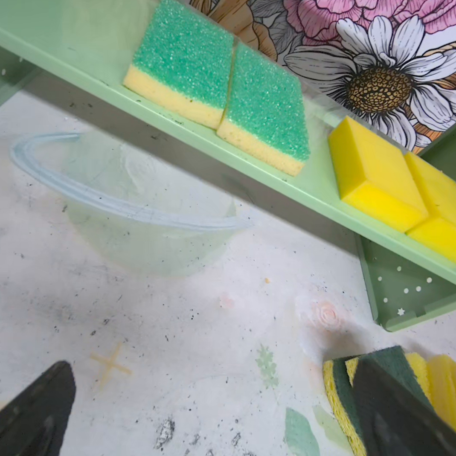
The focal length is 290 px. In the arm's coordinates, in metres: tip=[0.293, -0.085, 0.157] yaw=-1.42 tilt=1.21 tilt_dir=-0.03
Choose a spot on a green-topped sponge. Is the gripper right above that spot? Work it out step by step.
Green-topped sponge: at (181, 61)
Spot straight below the gripper: (116, 430)
Gap right in the picture ~ -0.026 m, ignoring height (the point only appears right of the landing spot because of the viewpoint)
Gap up in the picture ~ 0.179 m
Picture right, in the arm's axes = (cos(yaw), sin(yaw)) = (cos(-1.42), sin(-1.42)) = (0.150, -0.989)
Picture up, in the arm's axes = (-sin(yaw), cos(yaw)) = (0.989, 0.150)
Move = gap right * picture right + gap up * picture up = -0.026 * (0.150, -0.989) + 0.179 * (0.989, 0.150) = (0.173, 0.053) m
Goal = tip + move = (0.293, -0.085) + (0.173, 0.053) = (0.466, -0.032) m
Distance to move = sqrt(0.173**2 + 0.053**2) = 0.181 m
Lined up (within 0.02 m)? 0.181 >= 0.02, so no
